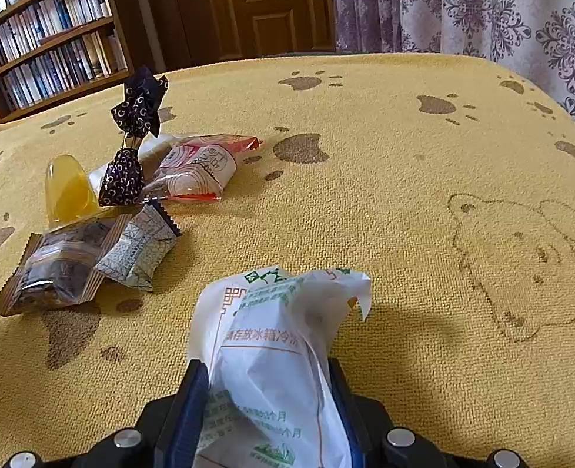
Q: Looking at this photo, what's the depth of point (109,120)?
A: About 0.347 m.
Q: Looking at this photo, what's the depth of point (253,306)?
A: About 0.105 m.
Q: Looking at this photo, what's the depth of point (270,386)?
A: About 0.089 m.
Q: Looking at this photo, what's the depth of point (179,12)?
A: About 1.339 m.
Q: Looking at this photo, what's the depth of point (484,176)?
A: About 0.206 m.
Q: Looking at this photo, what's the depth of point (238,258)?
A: About 0.174 m.
